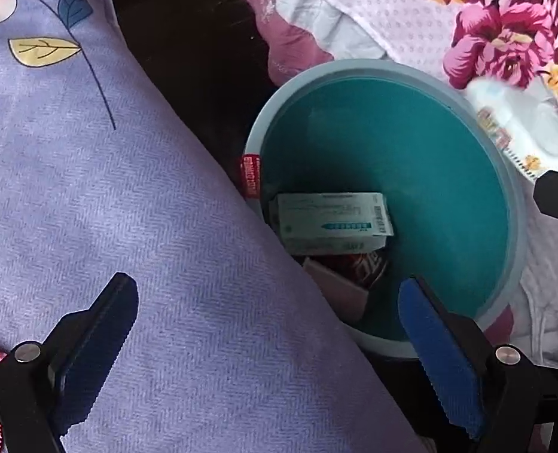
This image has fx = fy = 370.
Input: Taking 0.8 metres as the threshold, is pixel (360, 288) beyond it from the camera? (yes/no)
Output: no
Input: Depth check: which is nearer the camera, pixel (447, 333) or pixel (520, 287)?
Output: Pixel (447, 333).
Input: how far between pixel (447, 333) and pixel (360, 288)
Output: About 0.324 metres.
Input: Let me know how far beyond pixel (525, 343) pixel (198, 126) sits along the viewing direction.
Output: Estimated 0.395 metres.
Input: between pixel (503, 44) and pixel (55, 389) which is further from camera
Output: Pixel (503, 44) is deeper.
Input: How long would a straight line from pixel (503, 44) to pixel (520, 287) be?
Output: Somewhere around 0.275 metres.
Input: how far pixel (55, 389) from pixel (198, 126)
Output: They're about 0.760 metres apart.
